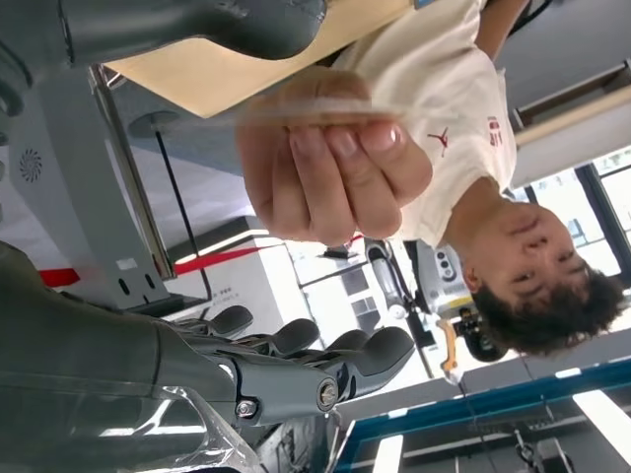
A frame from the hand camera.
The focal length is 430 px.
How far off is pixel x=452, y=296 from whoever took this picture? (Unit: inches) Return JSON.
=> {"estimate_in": 75.4}
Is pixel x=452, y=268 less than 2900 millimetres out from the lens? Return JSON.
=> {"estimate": true}
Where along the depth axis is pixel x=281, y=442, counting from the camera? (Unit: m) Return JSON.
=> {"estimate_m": 2.975}
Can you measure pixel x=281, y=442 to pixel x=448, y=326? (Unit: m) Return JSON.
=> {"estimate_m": 1.689}
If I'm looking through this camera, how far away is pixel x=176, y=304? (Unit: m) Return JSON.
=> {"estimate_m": 1.226}
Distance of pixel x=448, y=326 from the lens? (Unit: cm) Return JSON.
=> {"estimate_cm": 196.0}
